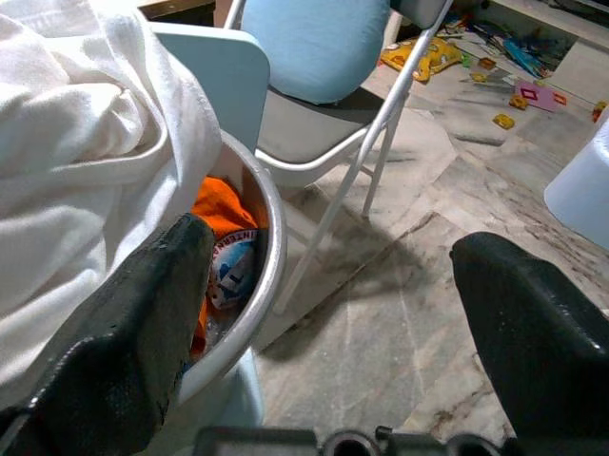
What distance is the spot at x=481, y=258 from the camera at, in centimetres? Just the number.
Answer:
9
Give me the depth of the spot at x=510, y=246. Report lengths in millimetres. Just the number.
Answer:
87
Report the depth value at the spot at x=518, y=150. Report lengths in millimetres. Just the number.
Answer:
1460
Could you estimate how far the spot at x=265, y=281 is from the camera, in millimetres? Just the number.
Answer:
285
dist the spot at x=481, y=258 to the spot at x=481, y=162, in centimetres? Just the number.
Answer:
144
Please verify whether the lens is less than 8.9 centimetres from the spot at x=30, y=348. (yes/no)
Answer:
no
